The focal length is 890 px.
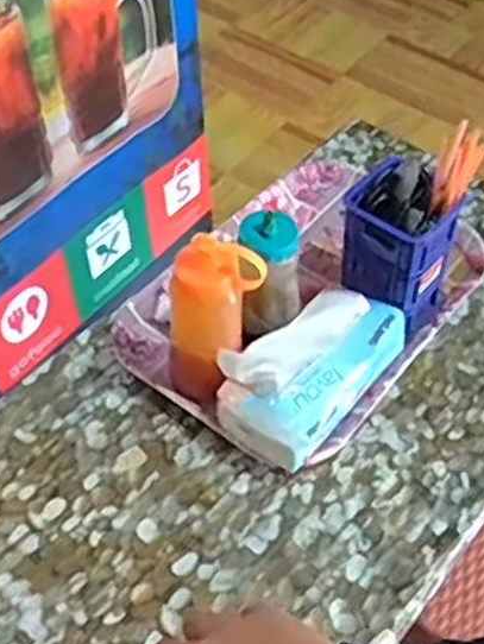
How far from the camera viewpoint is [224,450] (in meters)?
0.90

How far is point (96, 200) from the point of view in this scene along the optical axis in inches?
63.07

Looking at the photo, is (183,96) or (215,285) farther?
(183,96)

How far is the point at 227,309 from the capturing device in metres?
0.84

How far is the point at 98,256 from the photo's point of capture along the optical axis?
168.1 centimetres

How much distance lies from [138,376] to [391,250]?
0.966 ft

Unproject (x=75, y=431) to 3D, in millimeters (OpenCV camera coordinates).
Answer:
(-163, 109, 909)

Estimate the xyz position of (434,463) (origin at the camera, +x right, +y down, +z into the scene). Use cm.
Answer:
(19.6, 14.4, 88.6)

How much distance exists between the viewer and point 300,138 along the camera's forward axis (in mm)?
2410

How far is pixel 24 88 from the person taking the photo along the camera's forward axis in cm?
133.4

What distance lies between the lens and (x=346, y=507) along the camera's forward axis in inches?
33.90

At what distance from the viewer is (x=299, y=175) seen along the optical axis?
114.3cm

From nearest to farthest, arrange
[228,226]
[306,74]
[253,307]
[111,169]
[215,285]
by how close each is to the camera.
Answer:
[215,285]
[253,307]
[228,226]
[111,169]
[306,74]

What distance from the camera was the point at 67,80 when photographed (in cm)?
139.4

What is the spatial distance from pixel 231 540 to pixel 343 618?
0.416ft

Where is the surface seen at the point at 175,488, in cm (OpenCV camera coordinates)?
(-6.3, 16.2, 87.6)

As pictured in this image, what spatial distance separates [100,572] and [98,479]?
93mm

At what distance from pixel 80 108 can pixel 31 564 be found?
835mm

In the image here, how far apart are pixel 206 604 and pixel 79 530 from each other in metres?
0.14

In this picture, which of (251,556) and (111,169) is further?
(111,169)

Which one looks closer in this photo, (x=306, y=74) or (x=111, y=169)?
(x=111, y=169)

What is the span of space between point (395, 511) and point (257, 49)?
209.3 cm

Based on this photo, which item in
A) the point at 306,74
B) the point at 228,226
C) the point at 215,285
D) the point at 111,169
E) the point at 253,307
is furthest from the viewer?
the point at 306,74
